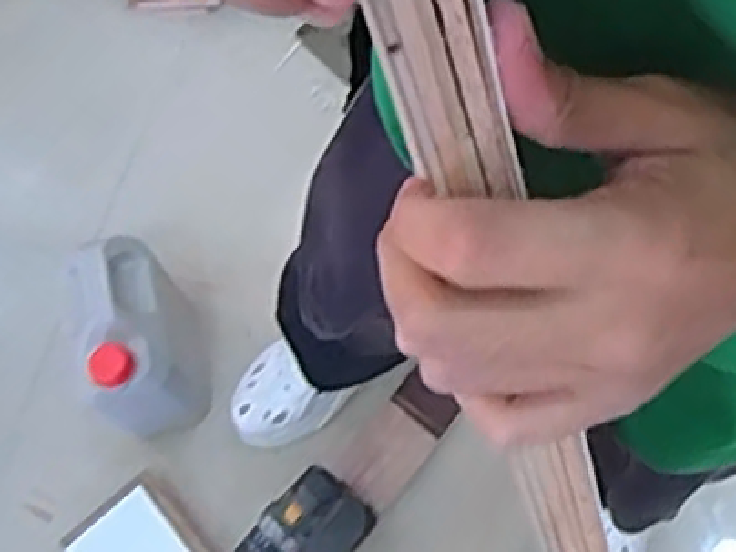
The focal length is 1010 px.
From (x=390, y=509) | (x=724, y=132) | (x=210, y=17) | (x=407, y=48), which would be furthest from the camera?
(x=210, y=17)

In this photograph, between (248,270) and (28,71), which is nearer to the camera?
(248,270)

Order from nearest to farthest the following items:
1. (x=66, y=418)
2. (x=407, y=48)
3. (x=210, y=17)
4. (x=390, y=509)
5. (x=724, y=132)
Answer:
(x=407, y=48), (x=724, y=132), (x=390, y=509), (x=66, y=418), (x=210, y=17)

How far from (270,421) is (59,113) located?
0.587m

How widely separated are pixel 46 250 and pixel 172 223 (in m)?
0.213

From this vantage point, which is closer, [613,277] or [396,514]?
[613,277]

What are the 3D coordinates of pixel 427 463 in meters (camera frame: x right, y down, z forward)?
(0.074, 0.223, 1.253)

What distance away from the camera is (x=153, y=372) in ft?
3.759

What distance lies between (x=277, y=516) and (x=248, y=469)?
0.816 feet

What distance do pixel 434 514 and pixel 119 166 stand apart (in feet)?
2.232

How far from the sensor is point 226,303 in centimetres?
136.4

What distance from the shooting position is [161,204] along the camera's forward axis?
4.629 feet

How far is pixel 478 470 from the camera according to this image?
1.257 metres

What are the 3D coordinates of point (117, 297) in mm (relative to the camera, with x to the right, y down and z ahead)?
(-267, 20, 1139)

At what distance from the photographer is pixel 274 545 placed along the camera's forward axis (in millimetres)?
1034

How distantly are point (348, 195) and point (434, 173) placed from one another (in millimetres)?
460

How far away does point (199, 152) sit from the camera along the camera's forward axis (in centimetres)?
144.3

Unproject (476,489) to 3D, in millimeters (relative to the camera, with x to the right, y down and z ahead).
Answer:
(133, 254, 1252)

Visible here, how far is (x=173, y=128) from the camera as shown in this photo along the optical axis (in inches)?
57.56

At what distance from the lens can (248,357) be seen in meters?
1.342

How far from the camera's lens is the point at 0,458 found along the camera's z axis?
4.580 ft

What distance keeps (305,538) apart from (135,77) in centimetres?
75.8

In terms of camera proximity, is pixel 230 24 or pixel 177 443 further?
pixel 230 24
